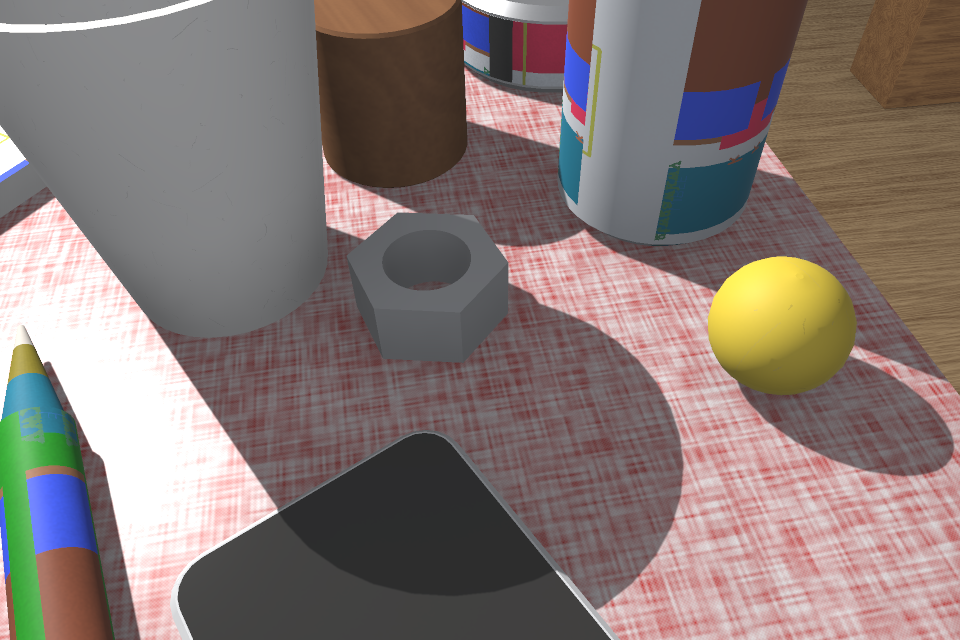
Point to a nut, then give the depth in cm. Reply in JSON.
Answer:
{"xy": [429, 259], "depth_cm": 22.0}

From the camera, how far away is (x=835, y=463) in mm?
181

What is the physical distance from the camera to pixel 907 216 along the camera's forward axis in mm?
1342

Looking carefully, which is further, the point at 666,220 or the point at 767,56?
the point at 666,220

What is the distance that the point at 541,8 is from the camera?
0.894 feet

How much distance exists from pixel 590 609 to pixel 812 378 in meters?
0.076

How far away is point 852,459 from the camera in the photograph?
182mm

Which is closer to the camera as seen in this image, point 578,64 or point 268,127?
point 268,127

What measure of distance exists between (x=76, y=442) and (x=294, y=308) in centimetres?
6.7

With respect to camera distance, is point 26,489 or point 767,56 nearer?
point 26,489

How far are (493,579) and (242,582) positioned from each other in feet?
0.171

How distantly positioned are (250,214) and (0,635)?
0.346 ft

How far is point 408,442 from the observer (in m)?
0.178

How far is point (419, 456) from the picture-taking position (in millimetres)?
176

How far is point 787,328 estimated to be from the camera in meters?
0.172

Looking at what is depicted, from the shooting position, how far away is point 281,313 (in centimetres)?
21.7

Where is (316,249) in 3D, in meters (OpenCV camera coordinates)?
(-0.047, -0.020, 0.217)

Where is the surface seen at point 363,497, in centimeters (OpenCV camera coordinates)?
(-2.6, 4.0, 16.9)
